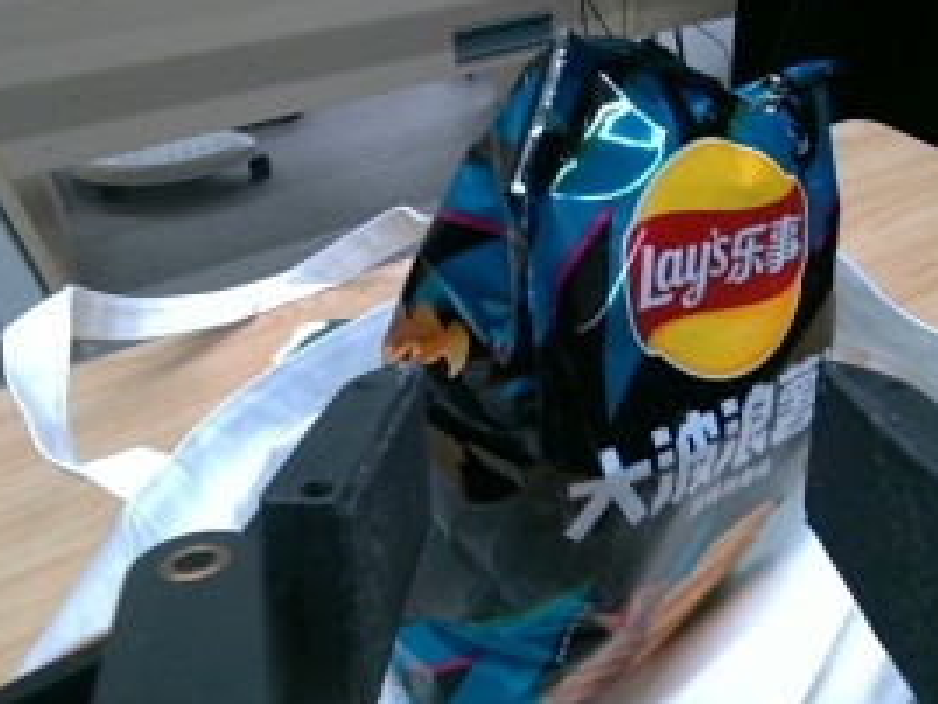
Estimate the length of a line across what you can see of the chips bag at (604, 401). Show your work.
Real size ≈ 16.9 cm
Edge pixels: (586, 699), (626, 39)
Size in the image = sqrt((626 - 586)^2 + (699 - 39)^2) = 661 px
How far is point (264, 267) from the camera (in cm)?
158.5
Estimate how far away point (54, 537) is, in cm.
33.3
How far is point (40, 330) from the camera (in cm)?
30.4
